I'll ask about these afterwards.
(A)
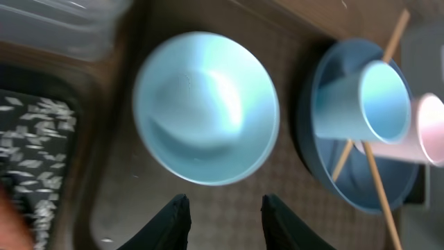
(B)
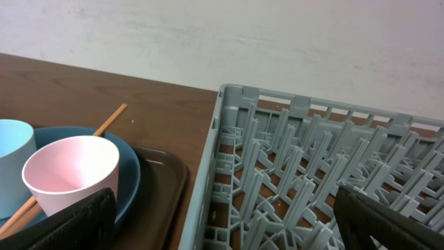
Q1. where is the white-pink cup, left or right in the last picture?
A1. left

